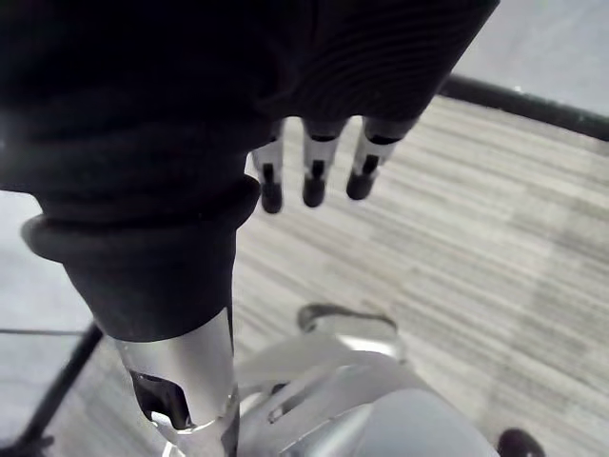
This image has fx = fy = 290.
> What's the distance to pixel (493,251) from the camera position?
[1] 1050mm
[2] 286mm
[3] 548mm
3
> Please report the distance between the lens and pixel (464,360).
[1] 516mm
[2] 1092mm
1
> Let me check the distance from pixel (324,236) to pixel (493,234).
[1] 327mm
[2] 228mm
1
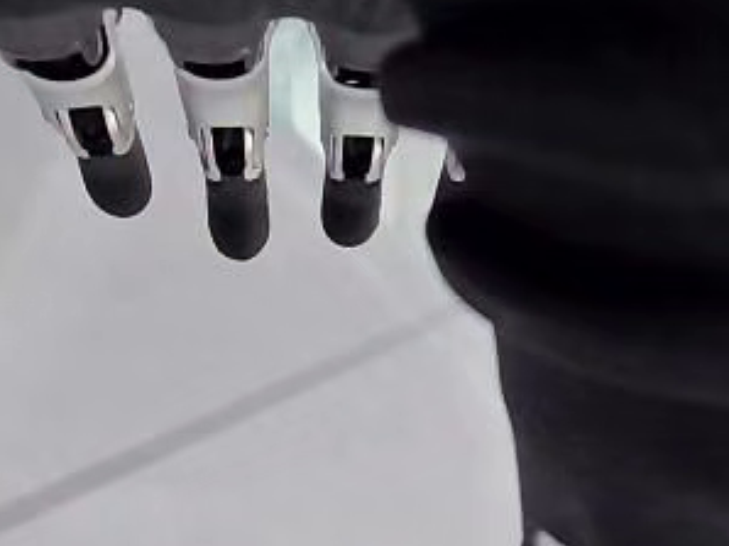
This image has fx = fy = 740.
> What's the distance to pixel (527,346) from the camera position?
[1] 100mm
[2] 70mm
2
> Please report the distance between the lens and pixel (233,84).
[1] 564mm
[2] 74mm
[3] 146mm
[4] 287mm
3
> Let me check the distance from pixel (671,133) to pixel (96,187).
[1] 81mm
[2] 45mm
[3] 264mm
[4] 146mm
4
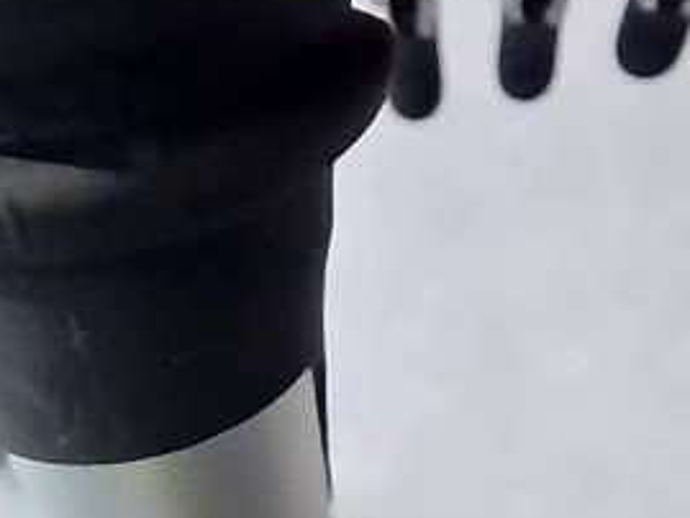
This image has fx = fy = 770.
> What's the distance to pixel (665,357) from the camera position?
[1] 747mm
[2] 363mm
[3] 1537mm
[4] 3164mm
2
> Please report the distance between the lens and pixel (157,383).
[1] 16mm
[2] 69mm
[3] 33mm
2
> Let me check the distance from pixel (157,383) to pixel (403,193).
[1] 614mm
[2] 287mm
[3] 420mm
2
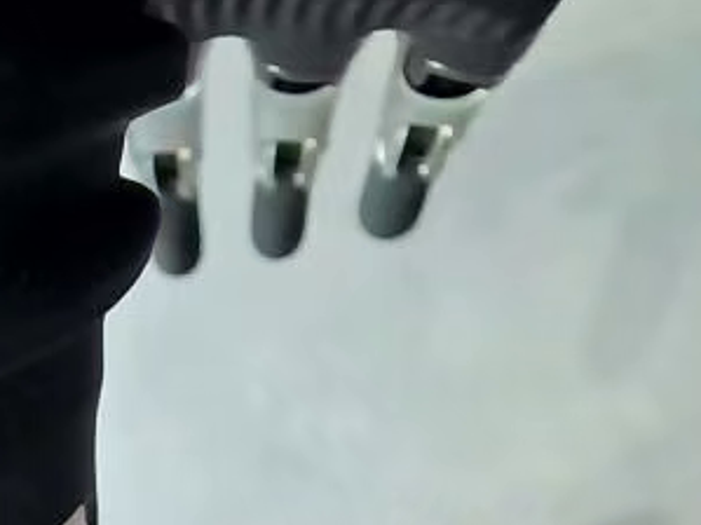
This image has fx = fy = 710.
> What's the distance to pixel (48,362) from the camera position?
[1] 38mm
[2] 24mm
[3] 59mm
[4] 16mm
3
> Please report the distance between the lens and pixel (59,322).
[1] 34mm
[2] 58mm
[3] 19mm
[4] 100mm
2
> Let me check the distance from pixel (500,43) to pixel (531,151).
[1] 102mm
[2] 49mm
[3] 212mm
3
